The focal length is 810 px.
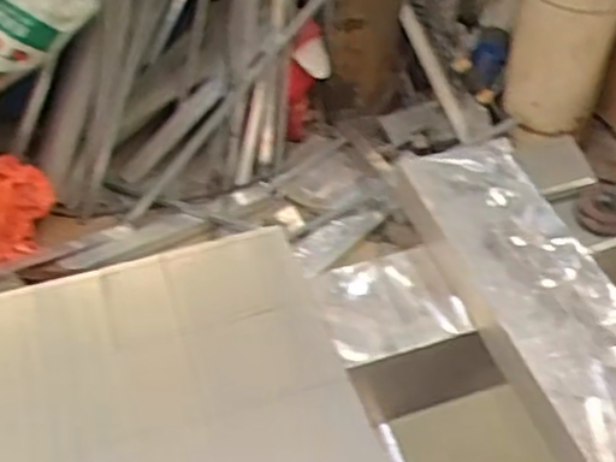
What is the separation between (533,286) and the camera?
0.627 metres

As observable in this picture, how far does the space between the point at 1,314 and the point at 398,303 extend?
309 mm

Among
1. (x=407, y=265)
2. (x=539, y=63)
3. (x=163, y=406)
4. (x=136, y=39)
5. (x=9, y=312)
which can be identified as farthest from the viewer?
(x=136, y=39)

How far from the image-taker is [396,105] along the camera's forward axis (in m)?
1.965

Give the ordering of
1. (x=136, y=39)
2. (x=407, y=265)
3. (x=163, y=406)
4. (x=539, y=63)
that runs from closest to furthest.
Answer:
(x=163, y=406) → (x=407, y=265) → (x=539, y=63) → (x=136, y=39)

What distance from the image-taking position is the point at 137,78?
1.880 m

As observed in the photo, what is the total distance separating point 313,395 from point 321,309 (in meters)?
0.111

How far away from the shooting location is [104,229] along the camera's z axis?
1.761 m

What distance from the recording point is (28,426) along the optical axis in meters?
0.530

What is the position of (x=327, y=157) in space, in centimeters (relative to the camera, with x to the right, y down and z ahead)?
(4.6, -17.1, 187.5)

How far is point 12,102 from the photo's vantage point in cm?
173.4

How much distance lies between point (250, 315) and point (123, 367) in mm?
102

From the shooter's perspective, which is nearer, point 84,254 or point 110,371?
point 110,371

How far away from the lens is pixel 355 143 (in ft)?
6.107

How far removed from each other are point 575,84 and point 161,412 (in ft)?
4.582

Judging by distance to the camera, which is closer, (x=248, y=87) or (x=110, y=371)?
(x=110, y=371)

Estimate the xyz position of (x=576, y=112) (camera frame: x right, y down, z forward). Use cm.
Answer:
(57.0, -25.1, 173.3)

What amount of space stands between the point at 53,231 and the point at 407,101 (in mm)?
875

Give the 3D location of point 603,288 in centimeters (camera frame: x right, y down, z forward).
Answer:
(22.6, 4.4, 62.7)

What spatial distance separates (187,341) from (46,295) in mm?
114

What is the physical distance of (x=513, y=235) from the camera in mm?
665

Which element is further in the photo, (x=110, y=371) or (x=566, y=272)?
(x=566, y=272)

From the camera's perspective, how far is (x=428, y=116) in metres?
1.883
